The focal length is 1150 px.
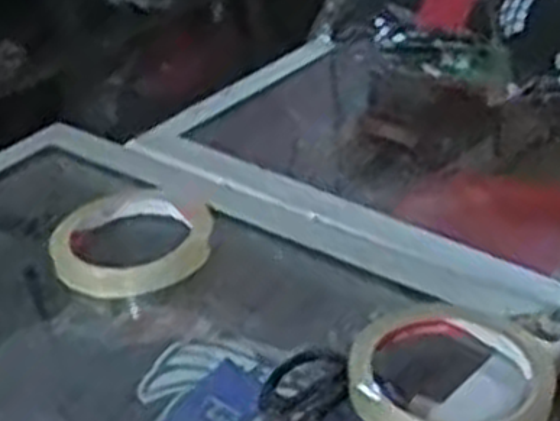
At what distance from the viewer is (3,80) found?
2.082 m

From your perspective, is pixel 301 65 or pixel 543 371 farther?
pixel 301 65

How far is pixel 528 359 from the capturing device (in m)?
0.558

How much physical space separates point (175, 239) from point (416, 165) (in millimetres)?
272

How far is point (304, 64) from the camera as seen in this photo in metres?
0.873

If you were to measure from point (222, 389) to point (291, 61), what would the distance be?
0.305 m

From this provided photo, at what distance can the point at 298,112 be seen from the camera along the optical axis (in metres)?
0.904

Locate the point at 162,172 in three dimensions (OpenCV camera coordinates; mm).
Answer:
(-82, -26, 802)

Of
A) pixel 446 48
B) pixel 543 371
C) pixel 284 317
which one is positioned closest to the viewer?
pixel 543 371

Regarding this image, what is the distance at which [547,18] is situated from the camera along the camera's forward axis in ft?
2.526

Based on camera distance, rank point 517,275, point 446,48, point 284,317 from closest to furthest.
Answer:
point 517,275 < point 284,317 < point 446,48

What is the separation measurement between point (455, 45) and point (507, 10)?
1.88 inches

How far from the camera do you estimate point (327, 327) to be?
0.701 metres

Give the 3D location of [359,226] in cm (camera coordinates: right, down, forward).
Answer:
(4.8, 1.0, 70.0)

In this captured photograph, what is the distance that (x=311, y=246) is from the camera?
0.676 meters

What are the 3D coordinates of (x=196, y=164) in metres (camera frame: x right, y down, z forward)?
(-0.059, -0.033, 0.809)

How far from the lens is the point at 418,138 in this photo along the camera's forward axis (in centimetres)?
87.4

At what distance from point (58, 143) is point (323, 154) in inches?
8.66

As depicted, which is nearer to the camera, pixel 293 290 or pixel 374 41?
pixel 293 290

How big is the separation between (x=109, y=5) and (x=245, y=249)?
1.703m

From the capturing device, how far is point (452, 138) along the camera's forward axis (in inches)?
33.86

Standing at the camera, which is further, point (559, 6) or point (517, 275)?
point (559, 6)

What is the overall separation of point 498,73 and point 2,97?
1455 mm
